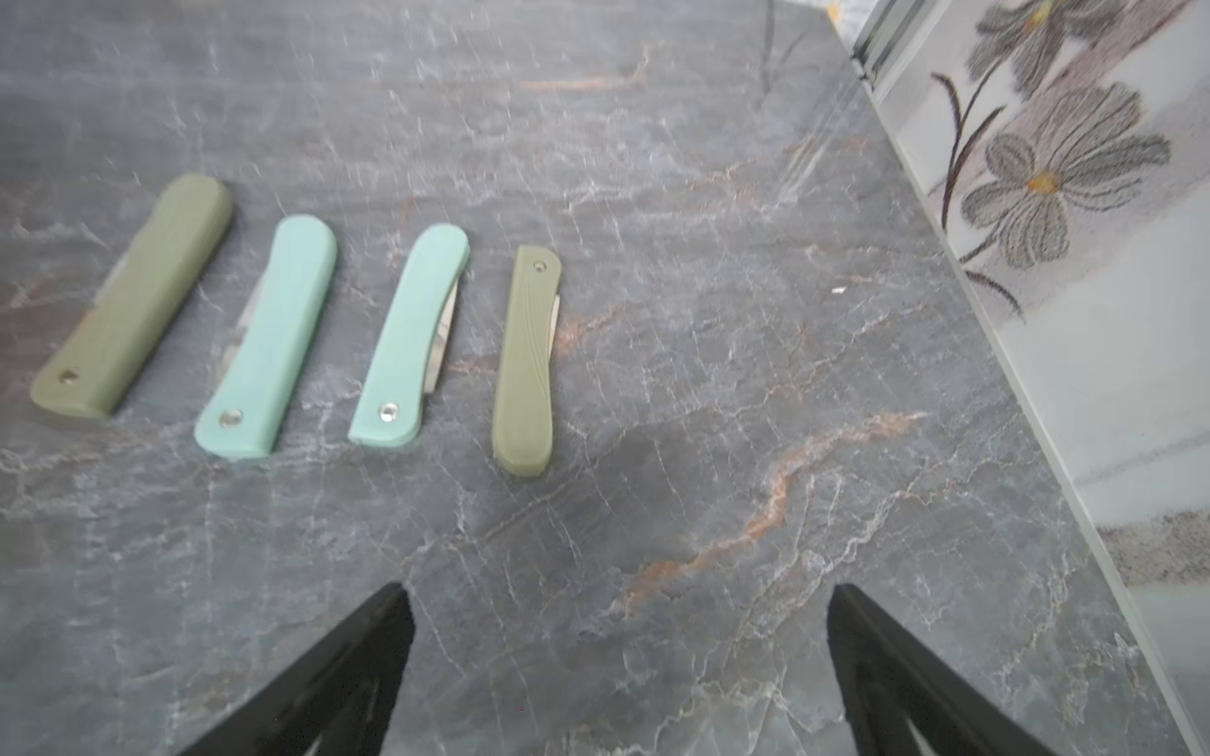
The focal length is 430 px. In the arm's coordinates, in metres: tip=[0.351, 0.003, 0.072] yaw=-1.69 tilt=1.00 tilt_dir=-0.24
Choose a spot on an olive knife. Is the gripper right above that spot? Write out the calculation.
Olive knife: at (134, 295)
Where the gripper would land: (582, 617)
Error right in the image ≈ -0.181 m
Error up in the image ≈ 0.099 m
Image right, in the arm's axes = (cos(yaw), sin(yaw)) = (cos(-1.69), sin(-1.69)) = (-0.119, -0.993)
Image up, in the arm's axes = (-sin(yaw), cos(yaw)) = (0.993, -0.119)
Move = error right × image right + error up × image up = -0.181 × (-0.119, -0.993) + 0.099 × (0.993, -0.119) = (0.120, 0.168) m
New position = tip + move = (0.351, 0.003) + (0.120, 0.168) = (0.471, 0.171) m
Distance to move = √(0.120² + 0.168²) = 0.206 m
Lined up (within 0.02 m)? 0.206 ≥ 0.02, so no
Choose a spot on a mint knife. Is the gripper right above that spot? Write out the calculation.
Mint knife: at (268, 337)
Where the gripper would land: (582, 617)
Error right in the image ≈ -0.127 m
Error up in the image ≈ 0.086 m
Image right, in the arm's axes = (cos(yaw), sin(yaw)) = (cos(-1.69), sin(-1.69)) = (-0.119, -0.993)
Image up, in the arm's axes = (-sin(yaw), cos(yaw)) = (0.993, -0.119)
Move = error right × image right + error up × image up = -0.127 × (-0.119, -0.993) + 0.086 × (0.993, -0.119) = (0.101, 0.116) m
New position = tip + move = (0.351, 0.003) + (0.101, 0.116) = (0.452, 0.119) m
Distance to move = √(0.101² + 0.116²) = 0.154 m
Lined up (within 0.02 m)? 0.154 ≥ 0.02, so no
